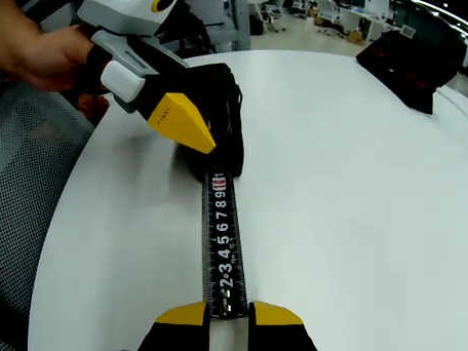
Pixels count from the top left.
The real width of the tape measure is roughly 2.3 cm.
